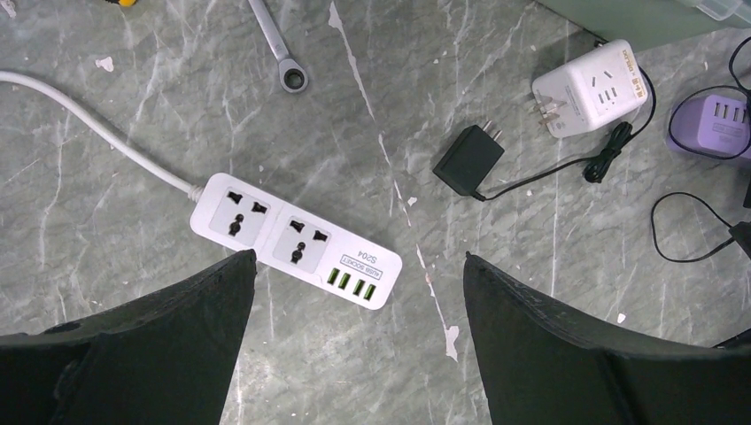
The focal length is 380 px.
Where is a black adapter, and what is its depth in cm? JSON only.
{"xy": [470, 158], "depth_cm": 31.1}
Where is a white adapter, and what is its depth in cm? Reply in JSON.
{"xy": [590, 90], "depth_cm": 29.1}
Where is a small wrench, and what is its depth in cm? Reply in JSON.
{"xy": [293, 75], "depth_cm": 30.8}
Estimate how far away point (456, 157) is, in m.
0.31
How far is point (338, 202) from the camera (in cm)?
32.0
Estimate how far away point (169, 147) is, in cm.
29.5
